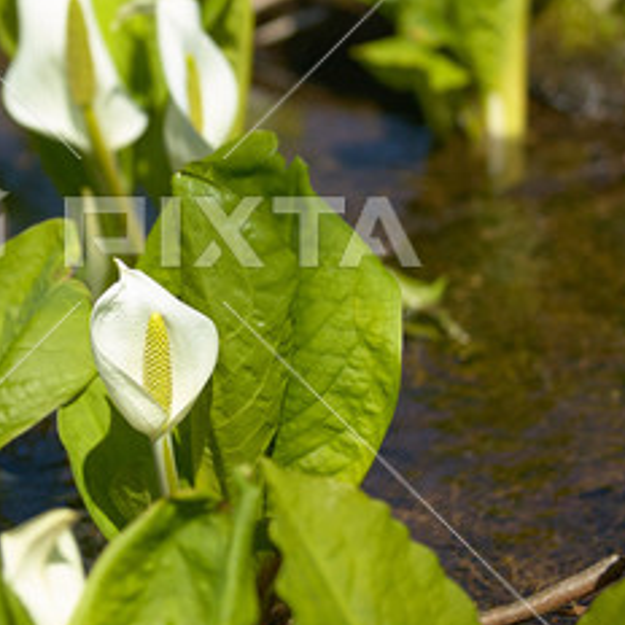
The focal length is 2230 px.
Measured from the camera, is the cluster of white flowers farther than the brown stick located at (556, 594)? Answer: yes
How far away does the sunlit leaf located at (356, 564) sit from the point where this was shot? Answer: Its depth is about 3.4 ft.
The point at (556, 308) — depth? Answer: It's about 5.8 ft away.
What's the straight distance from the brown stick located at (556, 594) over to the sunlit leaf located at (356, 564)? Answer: It comes to 0.7 ft.
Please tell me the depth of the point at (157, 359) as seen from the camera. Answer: That's 3.6 ft.
